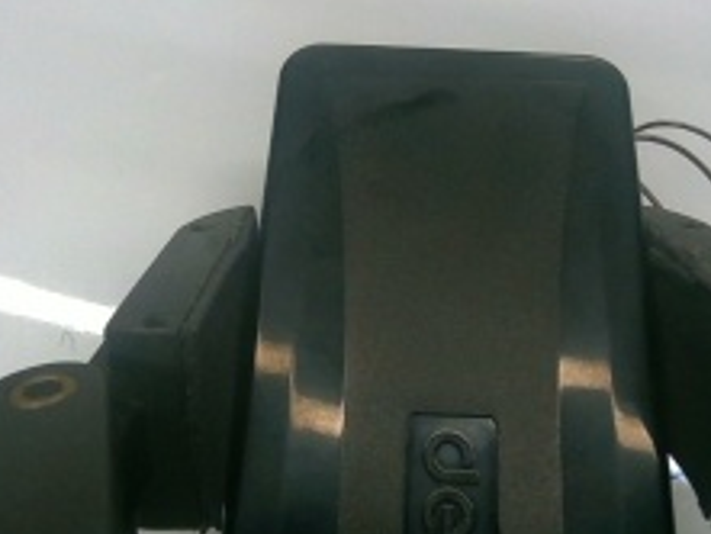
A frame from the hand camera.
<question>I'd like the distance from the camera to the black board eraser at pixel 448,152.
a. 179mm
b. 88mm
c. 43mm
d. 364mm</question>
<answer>b</answer>
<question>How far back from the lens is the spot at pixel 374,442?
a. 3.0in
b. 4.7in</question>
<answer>a</answer>
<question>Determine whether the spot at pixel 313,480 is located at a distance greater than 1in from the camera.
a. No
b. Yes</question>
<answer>b</answer>
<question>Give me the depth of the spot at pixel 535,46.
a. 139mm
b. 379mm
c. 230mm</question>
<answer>a</answer>
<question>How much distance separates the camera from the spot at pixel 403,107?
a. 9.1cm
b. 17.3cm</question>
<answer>a</answer>
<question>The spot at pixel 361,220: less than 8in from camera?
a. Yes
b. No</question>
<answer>a</answer>
